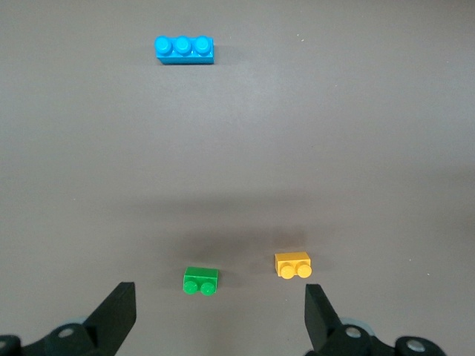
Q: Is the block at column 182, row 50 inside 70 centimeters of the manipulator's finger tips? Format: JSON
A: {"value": true}
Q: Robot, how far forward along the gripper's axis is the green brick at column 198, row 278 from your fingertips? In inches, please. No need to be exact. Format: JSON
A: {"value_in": 14}
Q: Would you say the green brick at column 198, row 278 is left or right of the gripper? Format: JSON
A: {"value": "left"}
